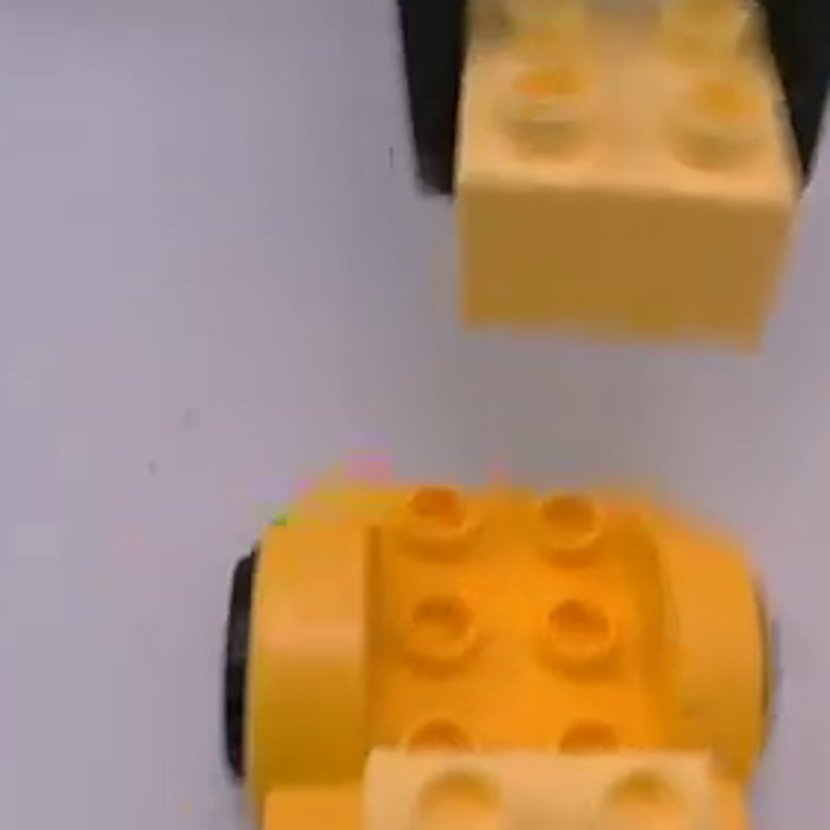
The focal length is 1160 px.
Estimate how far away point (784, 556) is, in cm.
18.6
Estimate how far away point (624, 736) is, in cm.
13.0
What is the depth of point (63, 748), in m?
0.144
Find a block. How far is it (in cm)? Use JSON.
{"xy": [624, 140], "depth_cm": 11.3}
